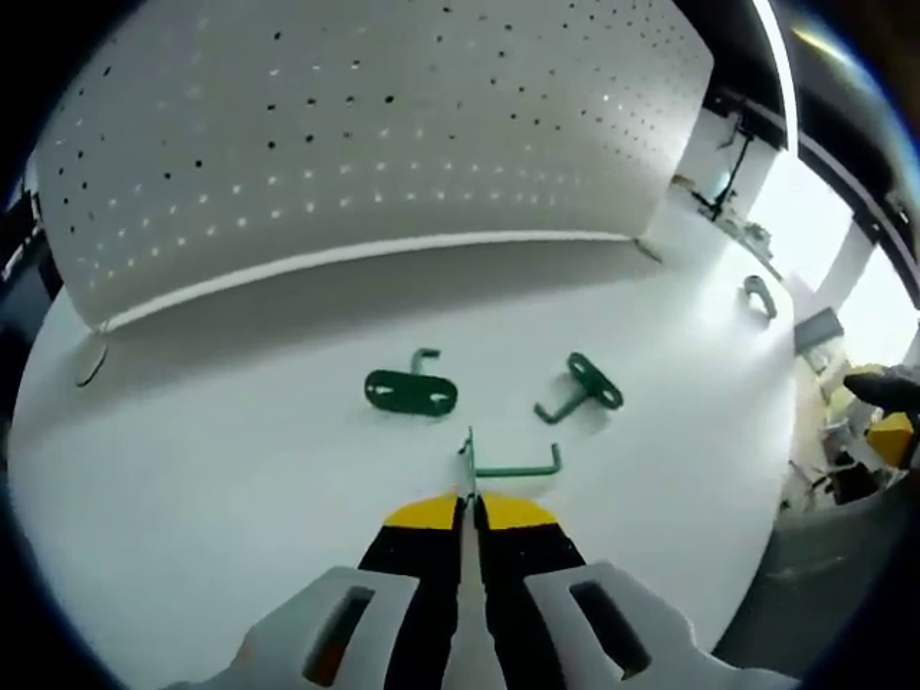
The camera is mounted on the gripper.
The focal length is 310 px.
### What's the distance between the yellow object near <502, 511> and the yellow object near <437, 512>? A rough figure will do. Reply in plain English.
My estimate is 2 centimeters.

